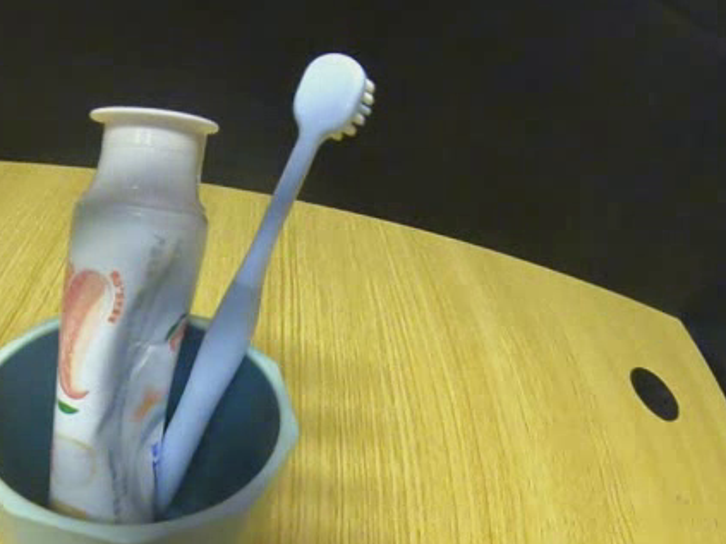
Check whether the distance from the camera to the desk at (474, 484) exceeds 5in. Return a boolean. True
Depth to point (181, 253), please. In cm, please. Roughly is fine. 11cm.
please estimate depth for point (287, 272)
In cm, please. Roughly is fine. 33cm.
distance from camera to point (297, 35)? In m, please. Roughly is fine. 0.33m.
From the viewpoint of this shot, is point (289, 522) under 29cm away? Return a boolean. True
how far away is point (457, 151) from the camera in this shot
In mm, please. 395mm.
